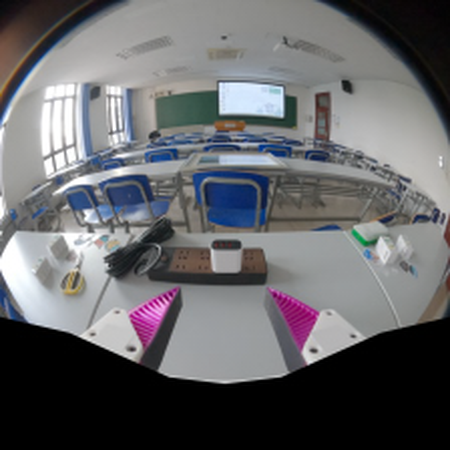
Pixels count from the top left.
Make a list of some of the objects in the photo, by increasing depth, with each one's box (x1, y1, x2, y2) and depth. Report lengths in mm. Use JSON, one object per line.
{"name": "black coiled cable", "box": [104, 217, 175, 277], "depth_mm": 299}
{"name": "brown power strip", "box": [149, 247, 267, 285], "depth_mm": 312}
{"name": "blue chair", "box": [193, 171, 269, 233], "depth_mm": 888}
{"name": "blue chair", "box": [98, 175, 171, 233], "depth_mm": 952}
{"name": "blue chair", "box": [64, 185, 121, 233], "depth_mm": 966}
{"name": "blue chair", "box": [102, 159, 125, 171], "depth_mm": 1630}
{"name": "blue chair", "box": [259, 145, 291, 157], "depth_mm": 1701}
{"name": "blue curtain", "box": [123, 88, 135, 141], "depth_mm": 4352}
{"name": "wooden podium", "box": [215, 121, 245, 131], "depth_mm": 4871}
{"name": "projector screen", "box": [217, 80, 285, 119], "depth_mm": 5309}
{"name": "green chalkboard", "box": [157, 90, 297, 129], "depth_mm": 5399}

